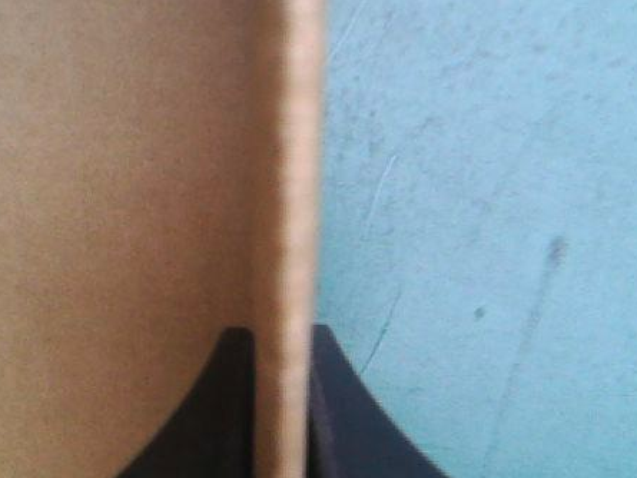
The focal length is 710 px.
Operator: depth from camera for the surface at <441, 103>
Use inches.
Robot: 10.6
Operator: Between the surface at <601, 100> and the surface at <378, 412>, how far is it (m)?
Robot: 0.220
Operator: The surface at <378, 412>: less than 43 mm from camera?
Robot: no
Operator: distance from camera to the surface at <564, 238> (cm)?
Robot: 27.9
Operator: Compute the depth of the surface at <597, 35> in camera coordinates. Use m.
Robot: 0.270
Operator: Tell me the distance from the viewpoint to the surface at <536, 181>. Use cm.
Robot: 27.5
